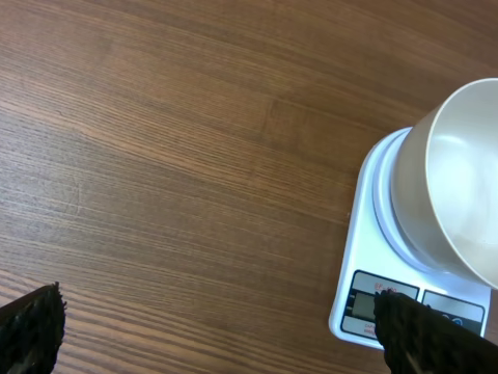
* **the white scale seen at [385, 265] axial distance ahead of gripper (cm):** 17
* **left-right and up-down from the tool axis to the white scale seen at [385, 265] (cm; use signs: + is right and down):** [14, 12]
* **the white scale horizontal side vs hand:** right
